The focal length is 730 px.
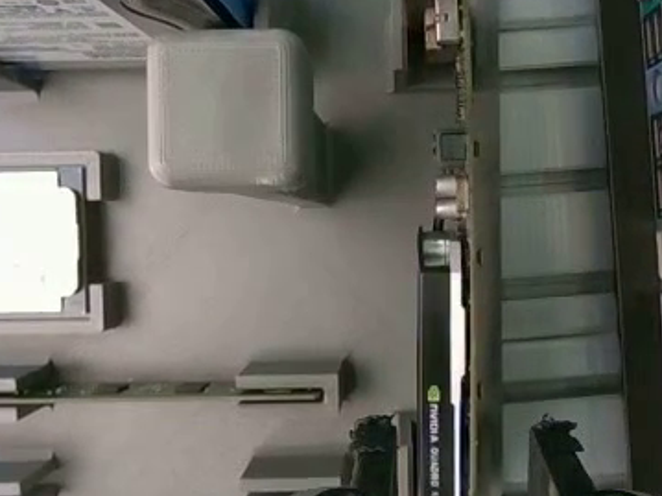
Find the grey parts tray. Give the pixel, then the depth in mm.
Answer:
(299, 281), 275 mm

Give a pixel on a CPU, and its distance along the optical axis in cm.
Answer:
[17, 244], 26.9 cm

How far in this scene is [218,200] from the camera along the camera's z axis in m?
0.277

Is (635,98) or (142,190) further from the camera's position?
(142,190)

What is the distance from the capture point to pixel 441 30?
0.190 m

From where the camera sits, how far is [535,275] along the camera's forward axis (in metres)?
0.271

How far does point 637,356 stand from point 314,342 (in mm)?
119

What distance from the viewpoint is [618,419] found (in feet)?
0.882

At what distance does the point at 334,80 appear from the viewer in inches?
10.65

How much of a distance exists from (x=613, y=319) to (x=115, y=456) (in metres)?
0.195

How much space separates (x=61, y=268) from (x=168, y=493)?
0.304 ft

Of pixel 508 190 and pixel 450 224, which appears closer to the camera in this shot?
pixel 450 224

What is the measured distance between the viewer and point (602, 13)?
24.6cm

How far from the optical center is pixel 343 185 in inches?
10.70

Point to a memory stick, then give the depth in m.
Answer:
(115, 386), 0.276 m

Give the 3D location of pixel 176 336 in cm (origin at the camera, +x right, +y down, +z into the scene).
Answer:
(-5.7, 3.3, 28.1)

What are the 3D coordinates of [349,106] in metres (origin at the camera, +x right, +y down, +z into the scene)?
(0.007, -0.053, 0.270)

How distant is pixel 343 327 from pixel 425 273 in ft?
0.276

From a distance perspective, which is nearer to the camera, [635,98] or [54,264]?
[635,98]

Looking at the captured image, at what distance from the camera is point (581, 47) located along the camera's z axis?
0.265 m

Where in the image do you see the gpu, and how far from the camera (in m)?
[445, 391], 0.196 m
